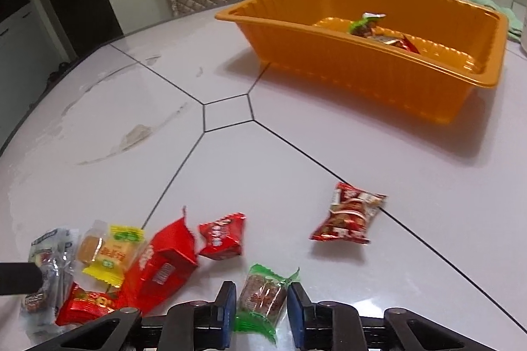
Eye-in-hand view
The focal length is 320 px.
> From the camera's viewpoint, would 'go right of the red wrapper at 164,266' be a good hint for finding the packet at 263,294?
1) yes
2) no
1
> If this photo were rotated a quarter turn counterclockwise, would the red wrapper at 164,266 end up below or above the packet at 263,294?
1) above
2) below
2
